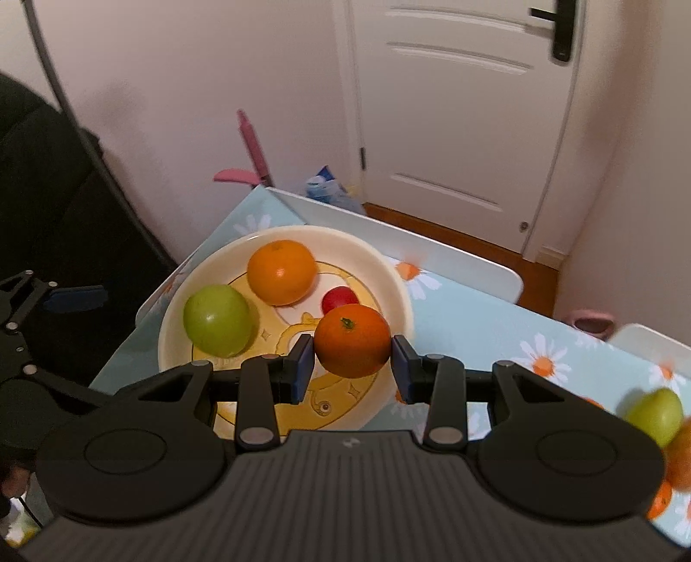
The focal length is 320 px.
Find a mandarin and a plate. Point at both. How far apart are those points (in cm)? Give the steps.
Mandarin: at (351, 340), depth ≈ 12.8 cm
Plate: at (173, 314), depth ≈ 24.2 cm
Offset in the image plane ≈ 15.0 cm
Depth offset = 24.2 − 12.8 = 11.4 cm
Total distance = √(offset in the image plane² + depth offset²) = √(15.0² + 11.4²) = 18.8 cm
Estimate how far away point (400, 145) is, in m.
1.20
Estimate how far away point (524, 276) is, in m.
1.18
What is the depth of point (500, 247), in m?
1.28
